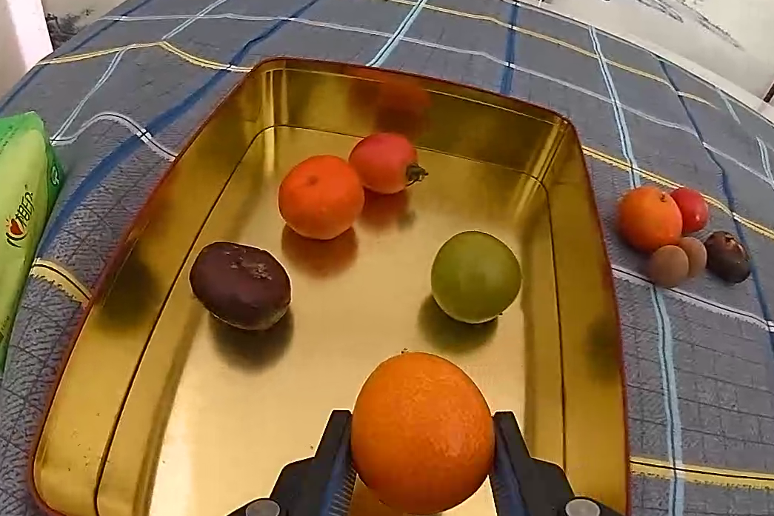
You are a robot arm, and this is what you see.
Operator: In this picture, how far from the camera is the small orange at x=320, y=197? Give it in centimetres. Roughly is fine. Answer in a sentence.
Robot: The range from the camera to the small orange at x=320, y=197 is 19 cm.
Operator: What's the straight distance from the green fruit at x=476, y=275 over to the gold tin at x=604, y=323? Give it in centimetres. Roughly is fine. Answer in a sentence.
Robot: Measured in 3D, the distance from the green fruit at x=476, y=275 to the gold tin at x=604, y=323 is 5 cm.
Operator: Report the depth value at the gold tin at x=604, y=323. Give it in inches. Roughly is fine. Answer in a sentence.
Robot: Seen from the camera, the gold tin at x=604, y=323 lies at a depth of 6 in.
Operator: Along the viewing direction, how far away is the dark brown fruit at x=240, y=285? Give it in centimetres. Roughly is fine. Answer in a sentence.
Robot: Measured from the camera, the dark brown fruit at x=240, y=285 is 15 cm away.
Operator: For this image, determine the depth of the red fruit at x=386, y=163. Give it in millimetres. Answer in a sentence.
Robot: The red fruit at x=386, y=163 appears at a camera distance of 214 mm.
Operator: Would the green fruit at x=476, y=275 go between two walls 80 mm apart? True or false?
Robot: true
